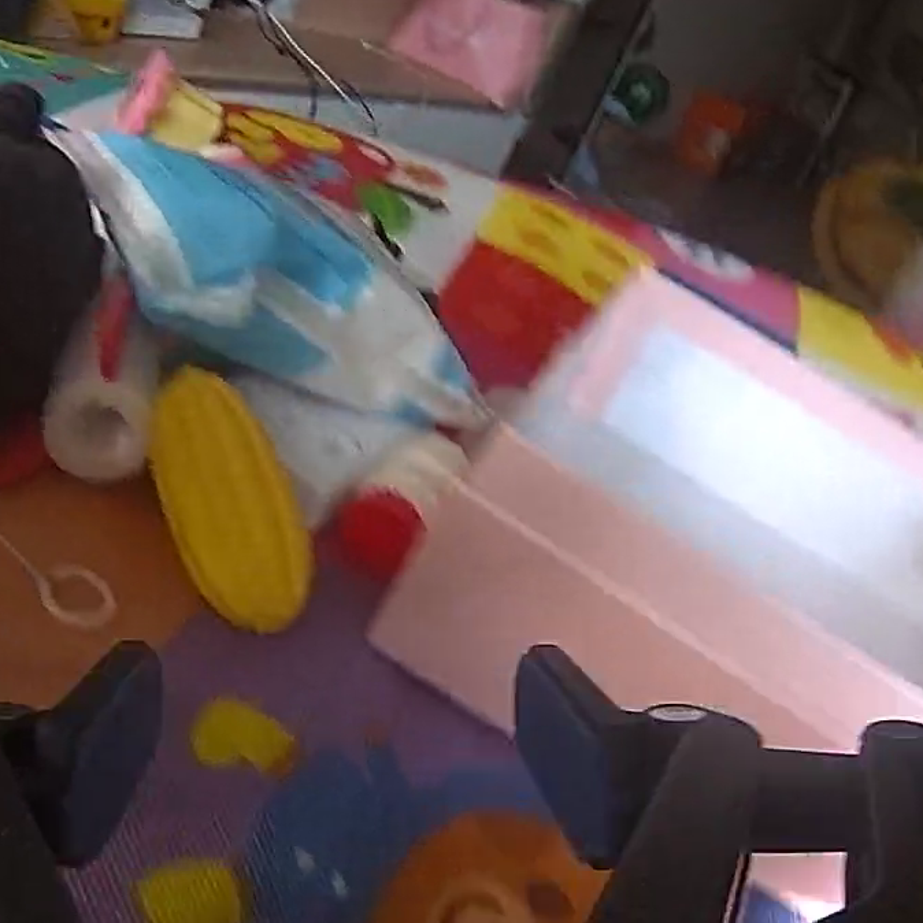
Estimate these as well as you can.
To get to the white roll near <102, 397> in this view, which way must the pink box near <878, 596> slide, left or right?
left
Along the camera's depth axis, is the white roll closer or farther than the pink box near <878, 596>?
closer
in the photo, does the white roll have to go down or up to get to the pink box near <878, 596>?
down
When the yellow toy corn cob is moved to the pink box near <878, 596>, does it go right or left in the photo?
right
